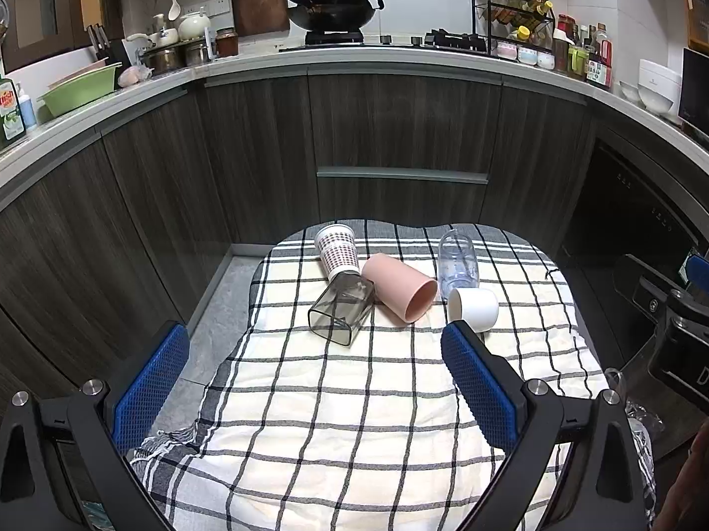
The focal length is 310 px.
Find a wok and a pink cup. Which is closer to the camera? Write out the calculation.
Wok: pixel (331, 6), depth ≈ 79.6 cm
Pink cup: pixel (405, 290), depth ≈ 40.9 cm
Comparison: 40.9 < 79.6
Closer to the camera: pink cup
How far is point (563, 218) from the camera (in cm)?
91.4
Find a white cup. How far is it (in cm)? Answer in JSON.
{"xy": [474, 306], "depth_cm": 37.3}
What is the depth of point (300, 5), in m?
0.759
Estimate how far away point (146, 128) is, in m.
0.688
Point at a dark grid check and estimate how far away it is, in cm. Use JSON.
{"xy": [314, 440], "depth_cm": 30.4}
